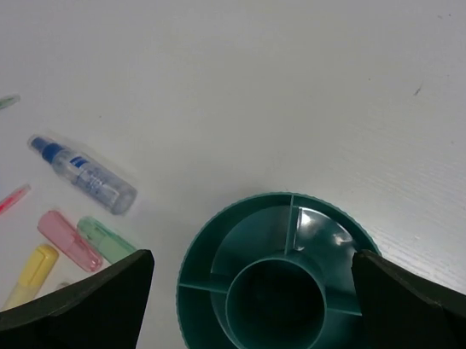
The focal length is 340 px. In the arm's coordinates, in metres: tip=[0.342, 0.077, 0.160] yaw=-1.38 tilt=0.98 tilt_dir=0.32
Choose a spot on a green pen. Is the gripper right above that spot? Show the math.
Green pen: at (110, 245)
Where the gripper would land: (270, 254)
Gap right in the picture: about -0.184 m
Gap up in the picture: about 0.006 m
Picture right, in the arm's axes = (cos(yaw), sin(yaw)) = (cos(-1.38), sin(-1.38)) = (0.190, -0.982)
Picture up, in the arm's axes = (-sin(yaw), cos(yaw)) = (0.982, 0.190)
Move = gap right * picture right + gap up * picture up = -0.184 * (0.190, -0.982) + 0.006 * (0.982, 0.190) = (-0.029, 0.182) m
Goal = tip + move = (0.342, 0.077) + (-0.029, 0.182) = (0.313, 0.259) m
Length of the move = sqrt((-0.029)^2 + 0.182^2) = 0.184 m
Lined up (within 0.02 m)? 0.184 >= 0.02, so no
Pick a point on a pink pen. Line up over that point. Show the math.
Pink pen: at (53, 225)
Where the gripper would land: (270, 254)
Gap right in the picture: about -0.250 m
Gap up in the picture: about 0.027 m
Picture right, in the arm's axes = (cos(yaw), sin(yaw)) = (cos(-1.38), sin(-1.38)) = (0.190, -0.982)
Picture up, in the arm's axes = (-sin(yaw), cos(yaw)) = (0.982, 0.190)
Move = gap right * picture right + gap up * picture up = -0.250 * (0.190, -0.982) + 0.027 * (0.982, 0.190) = (-0.021, 0.251) m
Goal = tip + move = (0.342, 0.077) + (-0.021, 0.251) = (0.321, 0.328) m
Length of the move = sqrt((-0.021)^2 + 0.251^2) = 0.252 m
Lined up before the move (within 0.02 m)? 0.252 >= 0.02, so no
